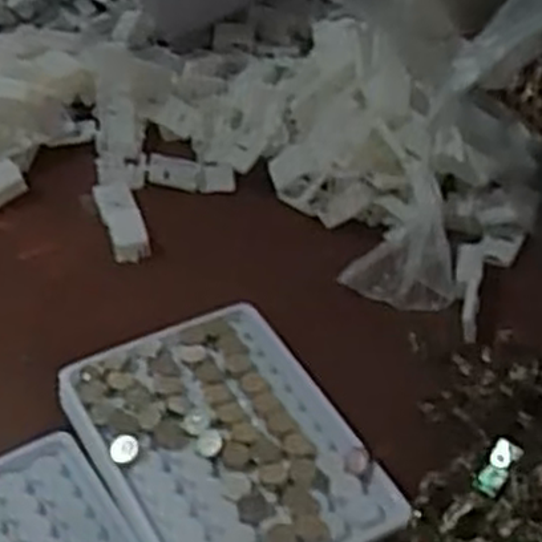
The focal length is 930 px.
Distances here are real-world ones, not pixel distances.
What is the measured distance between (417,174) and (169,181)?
0.447ft

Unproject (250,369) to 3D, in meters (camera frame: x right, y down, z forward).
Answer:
(-0.009, 0.043, 0.400)

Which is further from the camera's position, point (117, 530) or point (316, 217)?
point (316, 217)

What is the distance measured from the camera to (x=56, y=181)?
52.1cm

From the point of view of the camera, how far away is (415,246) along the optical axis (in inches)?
18.46

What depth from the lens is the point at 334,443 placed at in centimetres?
37.7

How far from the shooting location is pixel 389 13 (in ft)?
1.910

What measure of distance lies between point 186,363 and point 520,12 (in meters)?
0.226

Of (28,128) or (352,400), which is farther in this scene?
(28,128)

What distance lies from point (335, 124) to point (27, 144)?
6.78 inches

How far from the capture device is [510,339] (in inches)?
17.25

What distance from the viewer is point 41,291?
461 millimetres

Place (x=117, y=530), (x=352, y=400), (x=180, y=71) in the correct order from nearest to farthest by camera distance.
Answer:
1. (x=117, y=530)
2. (x=352, y=400)
3. (x=180, y=71)

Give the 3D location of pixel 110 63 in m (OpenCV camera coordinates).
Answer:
(-0.094, -0.122, 0.551)

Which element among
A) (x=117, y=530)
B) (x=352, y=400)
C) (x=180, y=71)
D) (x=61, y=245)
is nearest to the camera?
(x=117, y=530)

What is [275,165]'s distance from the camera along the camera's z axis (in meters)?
0.519

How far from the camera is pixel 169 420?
0.379 m

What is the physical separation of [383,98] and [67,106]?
0.614ft

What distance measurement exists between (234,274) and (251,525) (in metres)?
0.156

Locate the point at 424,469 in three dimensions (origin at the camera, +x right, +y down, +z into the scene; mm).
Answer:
(63, 82, 382)

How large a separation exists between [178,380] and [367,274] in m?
0.121

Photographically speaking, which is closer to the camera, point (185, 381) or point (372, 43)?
point (185, 381)

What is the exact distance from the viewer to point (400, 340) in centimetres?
43.5
